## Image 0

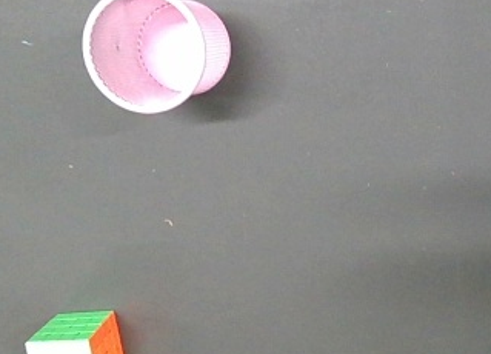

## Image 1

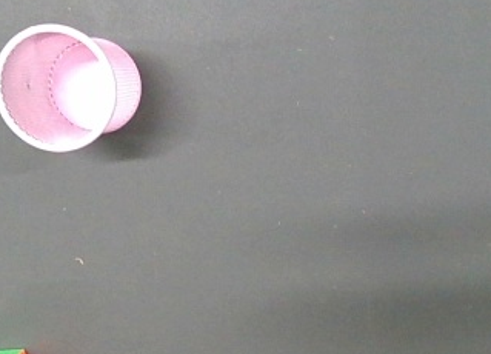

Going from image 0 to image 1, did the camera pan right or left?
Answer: right
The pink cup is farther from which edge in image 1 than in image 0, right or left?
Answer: right
